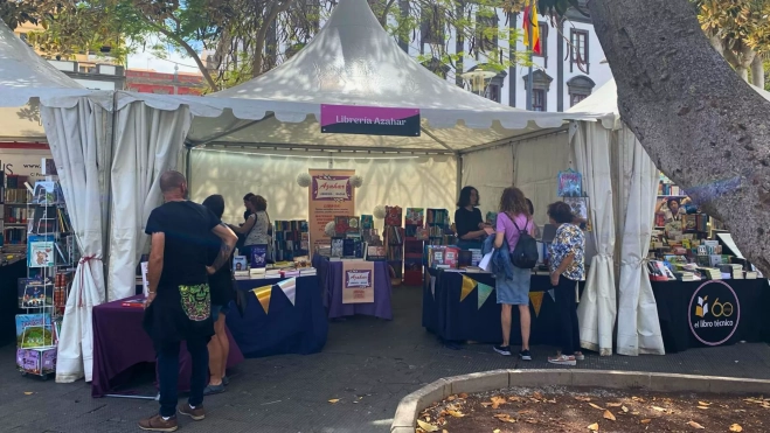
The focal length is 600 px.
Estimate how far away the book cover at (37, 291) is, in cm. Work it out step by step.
Endpoints: (18, 293), (53, 293)
Physical size ≈ 30.5 cm
Size in the image = 53 - 18 = 35 px
Depth = focal length · physical size / size in the image = 600 · 30.5 / 35 = 522.9 cm
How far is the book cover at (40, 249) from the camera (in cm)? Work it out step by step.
Endpoints: (40, 235), (40, 267)
Physical size ≈ 28.1 cm
Size in the image = 267 - 235 = 32 px
Depth = focal length · physical size / size in the image = 600 · 28.1 / 32 = 526.9 cm
